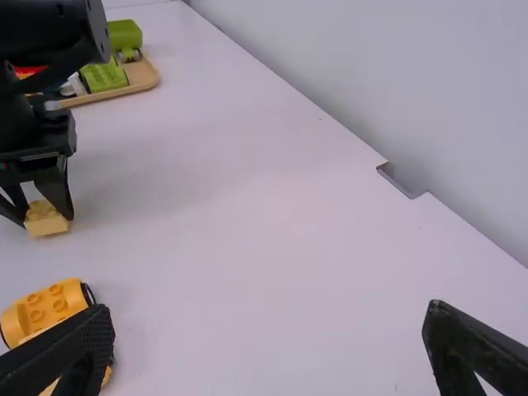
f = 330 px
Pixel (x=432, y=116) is 0.073 meters above the table.
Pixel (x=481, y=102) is 0.115 meters above the table.
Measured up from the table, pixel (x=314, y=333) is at 0.000 meters.
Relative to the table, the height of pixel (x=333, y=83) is 0.033 meters.
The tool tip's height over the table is 0.183 meters.
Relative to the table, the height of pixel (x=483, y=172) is 0.051 meters.
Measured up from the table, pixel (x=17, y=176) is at 0.088 meters.
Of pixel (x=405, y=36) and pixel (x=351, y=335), pixel (x=351, y=335) is lower.
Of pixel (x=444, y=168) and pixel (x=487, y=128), pixel (x=487, y=128) is higher.
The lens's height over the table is 0.276 meters.
